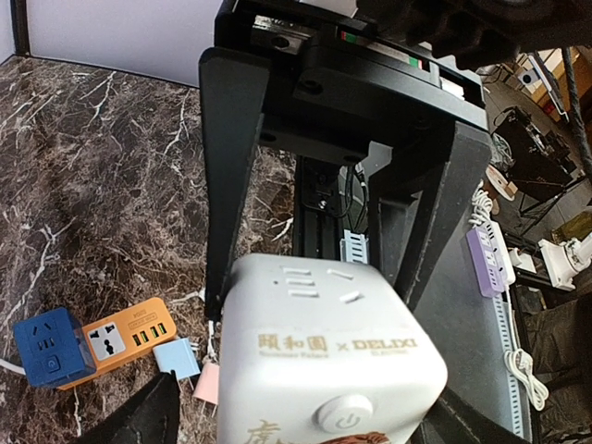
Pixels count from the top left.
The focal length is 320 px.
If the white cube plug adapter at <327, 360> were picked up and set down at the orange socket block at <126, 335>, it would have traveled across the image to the left.
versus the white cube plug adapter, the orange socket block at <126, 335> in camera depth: farther
